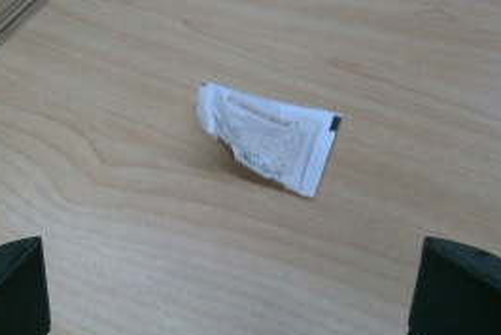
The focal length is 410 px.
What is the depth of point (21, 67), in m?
0.238
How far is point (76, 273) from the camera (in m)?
0.166
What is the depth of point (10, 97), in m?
0.225
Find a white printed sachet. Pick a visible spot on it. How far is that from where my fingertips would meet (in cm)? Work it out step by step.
Where the fingertips would meet: at (226, 250), depth ≈ 11.2 cm
White printed sachet: at (278, 135), depth ≈ 18.4 cm
Ahead = object depth - fingertip depth = 18.4 - 11.2 = 7.2 cm
Right of the fingertips ≈ 2.9 cm
Down from the fingertips ≈ -4.7 cm
Total distance = √(ahead² + right² + down²) = √(7.2² + 2.9² + (-4.7)²) = 9.1 cm
